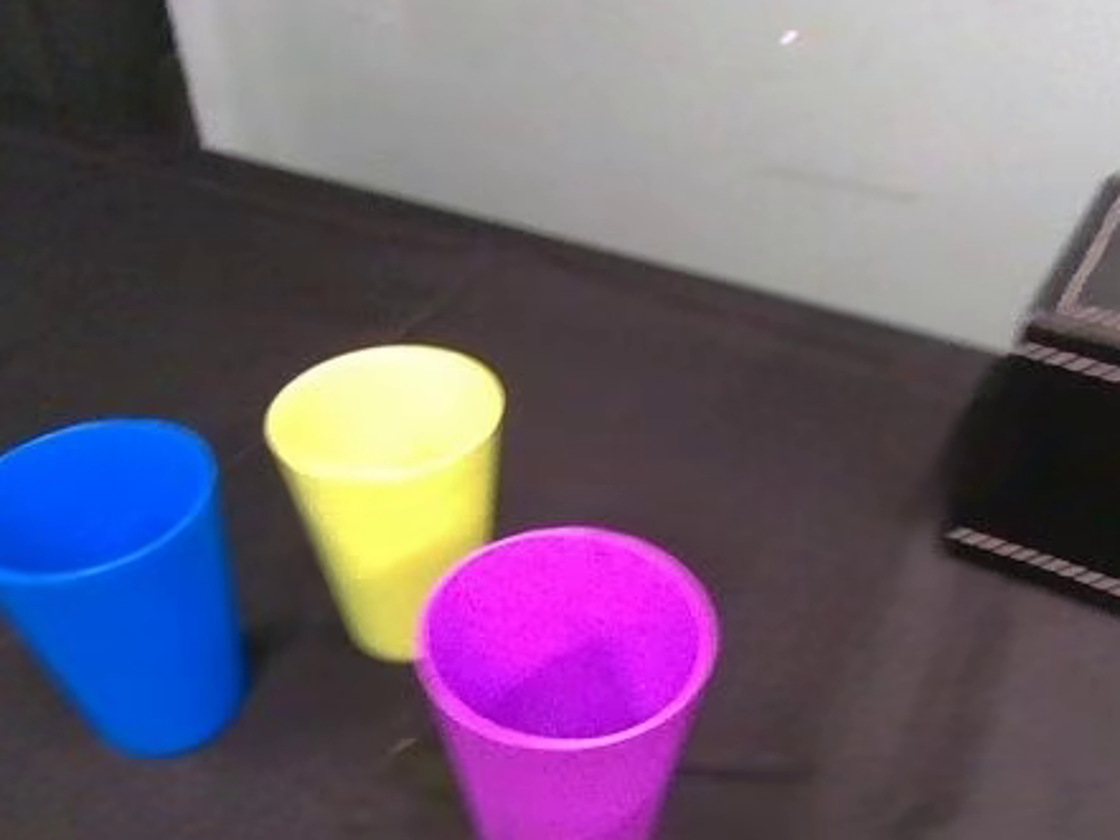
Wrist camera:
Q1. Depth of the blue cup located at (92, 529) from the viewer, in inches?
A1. Approx. 11.2 in

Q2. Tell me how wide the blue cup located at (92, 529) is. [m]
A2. Approx. 0.059 m

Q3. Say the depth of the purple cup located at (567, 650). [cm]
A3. Approx. 26.1 cm

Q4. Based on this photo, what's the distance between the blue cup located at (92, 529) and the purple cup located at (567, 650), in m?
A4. Approx. 0.142 m

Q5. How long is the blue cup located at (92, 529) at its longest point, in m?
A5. Approx. 0.091 m

